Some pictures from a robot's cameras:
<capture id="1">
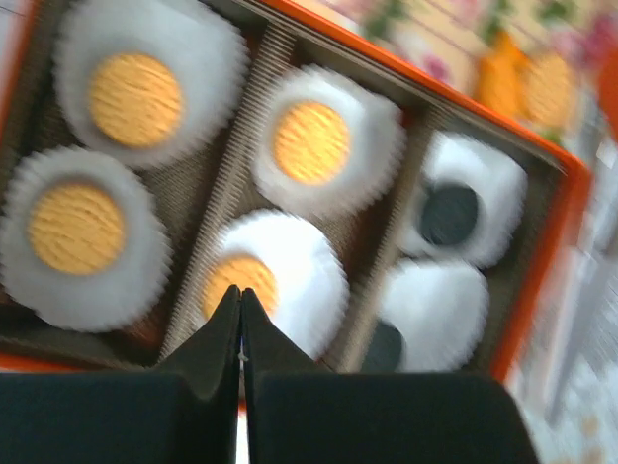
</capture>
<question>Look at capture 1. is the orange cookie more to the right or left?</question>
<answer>left</answer>
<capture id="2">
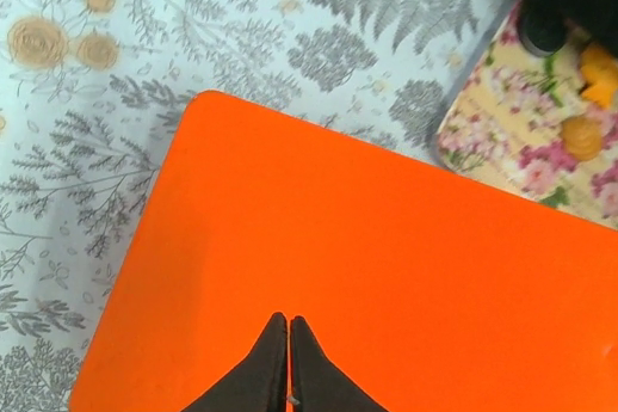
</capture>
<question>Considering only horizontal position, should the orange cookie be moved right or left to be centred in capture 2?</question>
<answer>left</answer>
